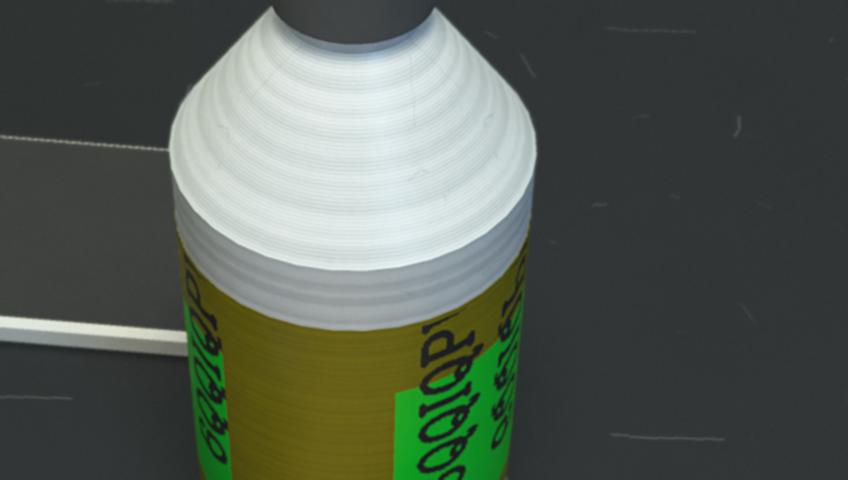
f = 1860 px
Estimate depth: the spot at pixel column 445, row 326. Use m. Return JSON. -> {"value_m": 0.346}
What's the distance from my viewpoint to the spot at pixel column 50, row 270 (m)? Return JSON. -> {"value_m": 0.468}
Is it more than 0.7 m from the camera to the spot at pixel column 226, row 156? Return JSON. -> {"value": false}
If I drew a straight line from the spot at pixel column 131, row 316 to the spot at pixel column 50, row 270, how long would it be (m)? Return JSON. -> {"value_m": 0.027}
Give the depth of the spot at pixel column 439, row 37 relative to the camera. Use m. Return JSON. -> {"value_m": 0.333}
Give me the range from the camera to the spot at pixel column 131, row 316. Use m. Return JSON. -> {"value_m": 0.458}
